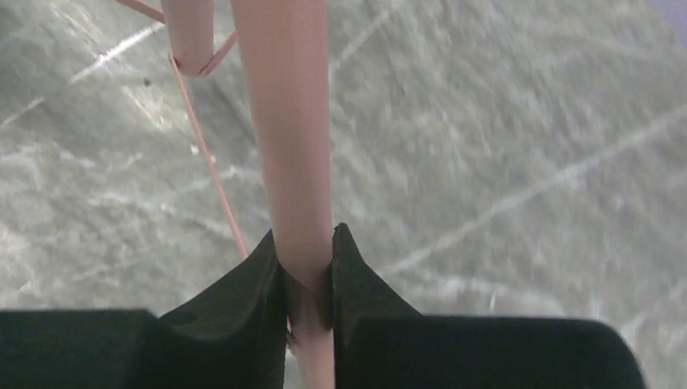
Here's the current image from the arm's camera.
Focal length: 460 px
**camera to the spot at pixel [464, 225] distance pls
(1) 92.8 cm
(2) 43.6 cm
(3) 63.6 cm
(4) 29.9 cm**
(4)

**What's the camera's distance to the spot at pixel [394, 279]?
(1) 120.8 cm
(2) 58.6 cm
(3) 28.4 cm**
(3)

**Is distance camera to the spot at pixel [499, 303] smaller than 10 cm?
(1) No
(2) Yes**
(1)

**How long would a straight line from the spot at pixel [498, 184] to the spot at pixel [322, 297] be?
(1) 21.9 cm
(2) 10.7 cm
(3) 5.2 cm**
(1)

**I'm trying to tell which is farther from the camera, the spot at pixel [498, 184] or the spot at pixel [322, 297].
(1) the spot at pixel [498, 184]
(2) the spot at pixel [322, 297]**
(1)

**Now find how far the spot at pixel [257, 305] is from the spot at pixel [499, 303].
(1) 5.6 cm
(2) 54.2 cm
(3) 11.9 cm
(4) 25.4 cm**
(4)

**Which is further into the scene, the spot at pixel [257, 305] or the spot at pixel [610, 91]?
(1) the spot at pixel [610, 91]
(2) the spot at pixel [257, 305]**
(1)

